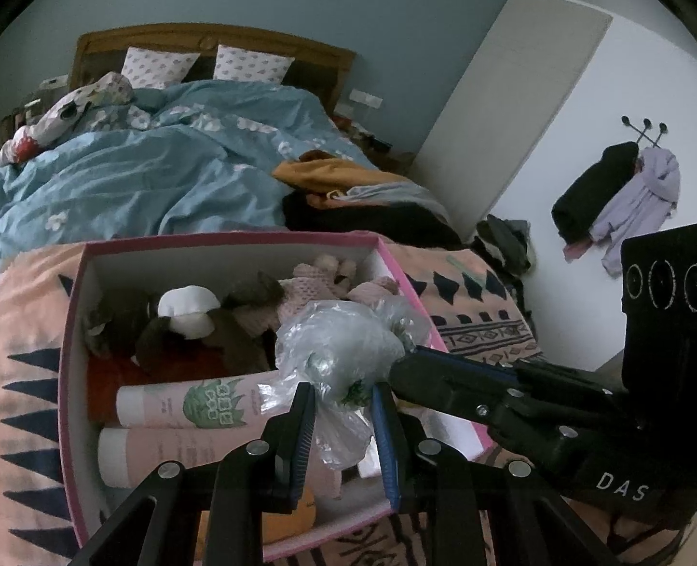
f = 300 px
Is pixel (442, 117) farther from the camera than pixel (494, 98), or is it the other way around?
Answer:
Pixel (442, 117)
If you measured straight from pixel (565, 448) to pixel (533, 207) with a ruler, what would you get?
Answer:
1.76 m
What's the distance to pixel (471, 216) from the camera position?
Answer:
1.81 m
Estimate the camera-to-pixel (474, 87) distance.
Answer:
1.67 m
